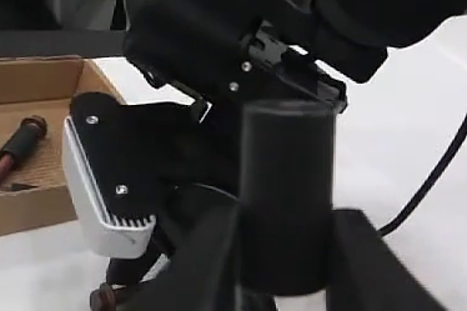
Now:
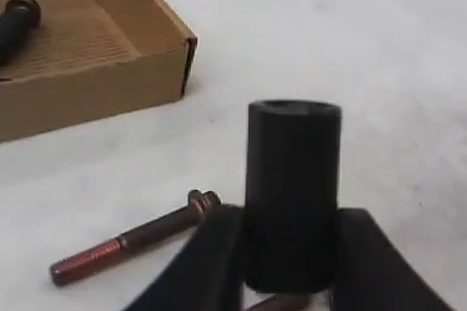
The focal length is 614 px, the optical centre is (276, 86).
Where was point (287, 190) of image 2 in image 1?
moved
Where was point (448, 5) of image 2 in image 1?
[372, 130]
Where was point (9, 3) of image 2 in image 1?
[23, 120]
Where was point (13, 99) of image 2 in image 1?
[29, 202]
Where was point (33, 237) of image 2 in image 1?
[37, 307]
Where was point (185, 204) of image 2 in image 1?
hidden
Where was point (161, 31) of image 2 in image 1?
hidden
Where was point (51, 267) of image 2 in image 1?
out of view
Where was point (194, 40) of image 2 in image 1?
hidden
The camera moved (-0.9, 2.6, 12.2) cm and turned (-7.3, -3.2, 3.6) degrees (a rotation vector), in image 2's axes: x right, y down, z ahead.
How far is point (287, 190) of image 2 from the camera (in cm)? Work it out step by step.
In image 1: it moved, so can't triangulate
Depth ≈ 11.1 cm
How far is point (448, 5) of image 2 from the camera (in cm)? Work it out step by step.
In image 1: (372, 130)
Lens distortion: small
With the camera's turn undone = (372, 130) rotated by (7.3, 3.2, -3.6) degrees = (408, 44)
Shift in x = 408 − 448 = -40 px
Pixels from centre = 408 − 276 = 132 px
Depth = (focal length × move right − pixels from centre × move ahead) / shift = (614 × (-0.9) − 132 × 12.2) / (-40) = (-552.6 − 1610.4) / (-40) = -2163 / (-40) = 54.1 cm
